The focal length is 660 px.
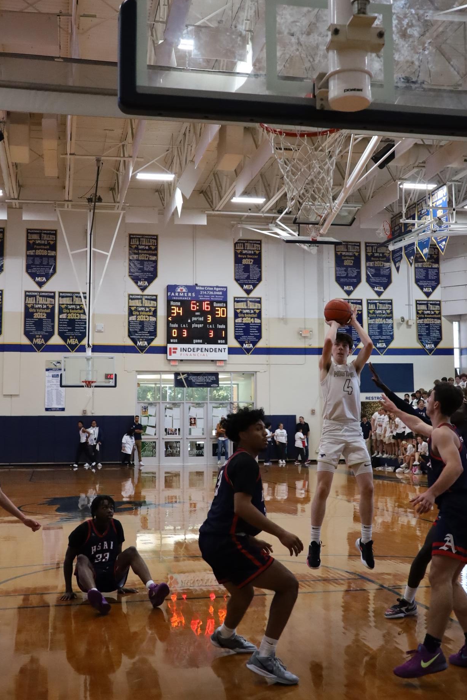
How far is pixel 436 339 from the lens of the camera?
2316 centimetres

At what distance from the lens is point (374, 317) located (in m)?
22.9

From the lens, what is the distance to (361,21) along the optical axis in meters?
3.44

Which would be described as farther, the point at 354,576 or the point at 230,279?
the point at 230,279

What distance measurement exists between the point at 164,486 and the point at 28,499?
3.28 meters

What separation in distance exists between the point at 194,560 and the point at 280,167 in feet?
25.1

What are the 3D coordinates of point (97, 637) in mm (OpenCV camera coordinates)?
(-876, 1847, 4313)

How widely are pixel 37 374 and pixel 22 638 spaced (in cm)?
1719

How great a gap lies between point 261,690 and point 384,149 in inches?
548

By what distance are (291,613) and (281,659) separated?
0.95 m

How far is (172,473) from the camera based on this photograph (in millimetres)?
18279

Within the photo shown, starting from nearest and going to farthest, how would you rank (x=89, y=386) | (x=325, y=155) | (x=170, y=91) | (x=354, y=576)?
(x=170, y=91)
(x=354, y=576)
(x=325, y=155)
(x=89, y=386)

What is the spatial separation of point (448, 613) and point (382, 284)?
20.3 meters

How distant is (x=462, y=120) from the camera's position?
3.73 meters

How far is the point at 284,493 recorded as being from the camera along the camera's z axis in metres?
13.1

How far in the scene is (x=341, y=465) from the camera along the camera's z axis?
21112 millimetres

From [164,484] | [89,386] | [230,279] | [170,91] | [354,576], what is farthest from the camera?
[230,279]

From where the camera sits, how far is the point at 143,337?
21.6 metres

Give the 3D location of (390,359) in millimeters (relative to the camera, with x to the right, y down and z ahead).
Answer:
(5431, 322, 22836)

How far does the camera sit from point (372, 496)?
212 inches

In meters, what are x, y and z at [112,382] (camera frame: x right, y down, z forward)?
(-3.54, 0.95, 19.38)

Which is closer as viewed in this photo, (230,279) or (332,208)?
(332,208)

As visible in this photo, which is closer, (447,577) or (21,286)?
(447,577)
